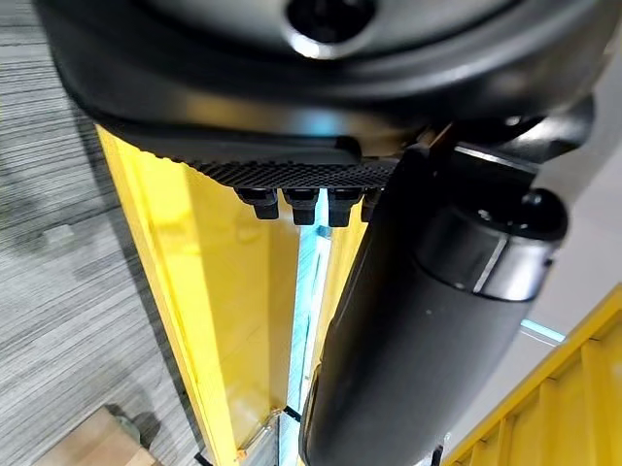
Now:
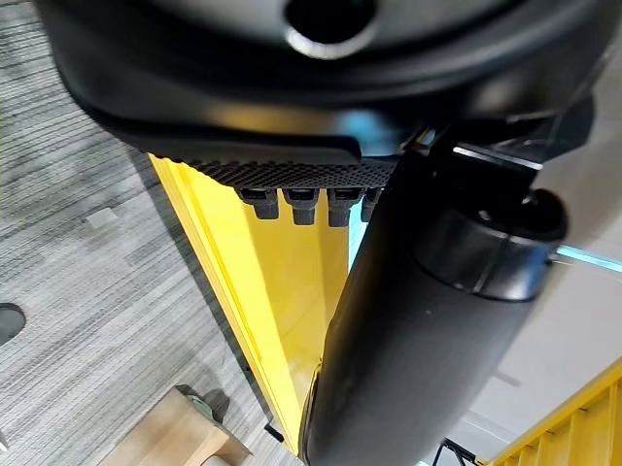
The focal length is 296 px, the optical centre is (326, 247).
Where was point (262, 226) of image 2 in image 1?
[214, 255]
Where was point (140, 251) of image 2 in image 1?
[90, 267]
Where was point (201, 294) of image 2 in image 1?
[145, 313]
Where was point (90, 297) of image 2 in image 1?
[32, 308]
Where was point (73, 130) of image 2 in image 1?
[46, 154]
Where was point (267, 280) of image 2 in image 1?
[213, 304]
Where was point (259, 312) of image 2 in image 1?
[201, 334]
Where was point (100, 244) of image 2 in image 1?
[52, 257]
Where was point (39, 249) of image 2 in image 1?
out of view
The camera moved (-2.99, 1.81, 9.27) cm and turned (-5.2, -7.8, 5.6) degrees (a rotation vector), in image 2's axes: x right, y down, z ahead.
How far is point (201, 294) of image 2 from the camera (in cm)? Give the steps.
In image 1: (145, 313)
Lens distortion: small
Corrected for the turn = (145, 313) rotated by (5.2, 7.8, -5.6) degrees = (204, 296)
Shift in x = 204 - 201 = 3 px, too small to triangulate
Depth ~ 79.1 cm
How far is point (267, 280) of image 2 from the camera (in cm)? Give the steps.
In image 1: (213, 304)
Lens distortion: small
Corrected for the turn = (213, 304) rotated by (5.2, 7.8, -5.6) degrees = (263, 283)
Shift in x = 263 - 267 = -4 px, too small to triangulate
Depth ~ 68.8 cm
